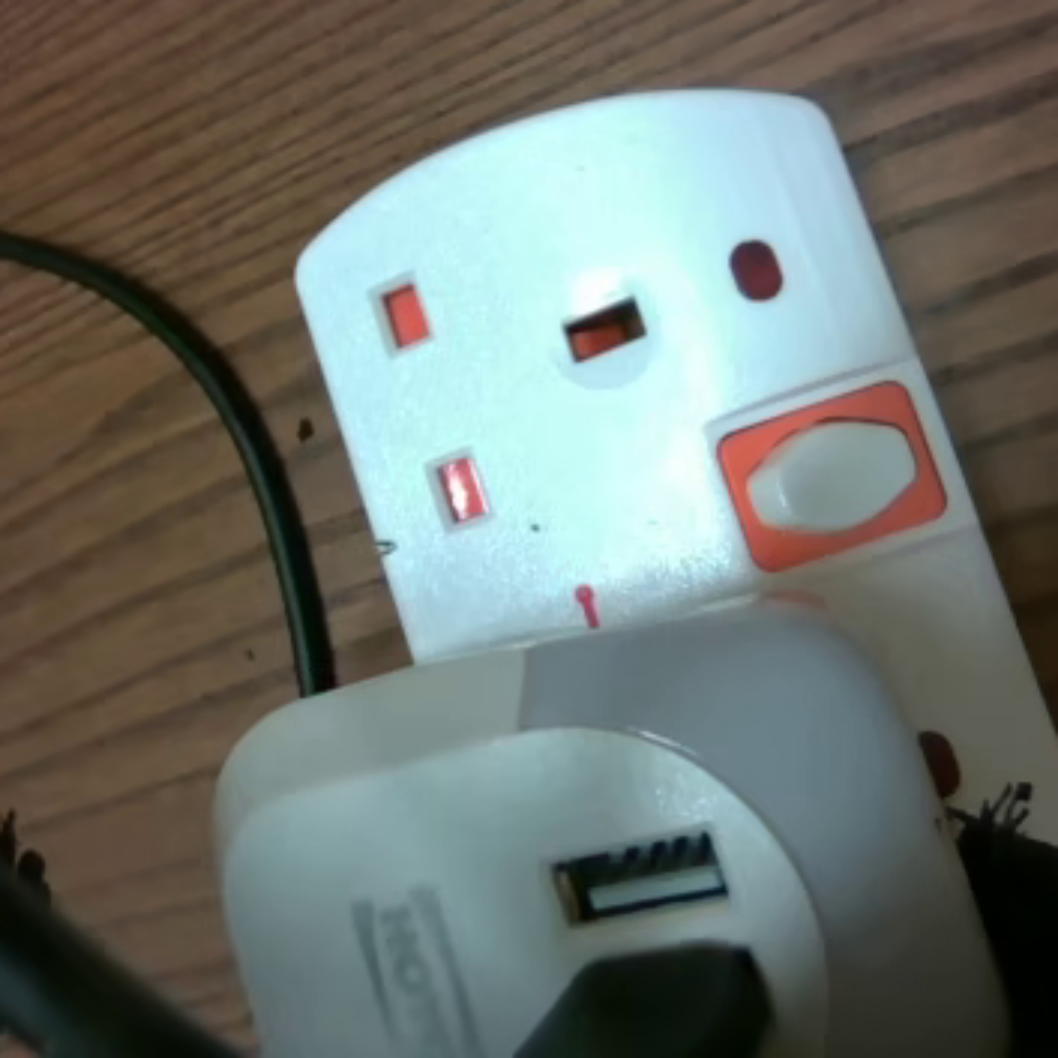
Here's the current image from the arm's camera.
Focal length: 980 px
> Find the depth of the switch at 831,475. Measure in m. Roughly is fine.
0.10
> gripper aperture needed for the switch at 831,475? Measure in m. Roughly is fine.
0.01
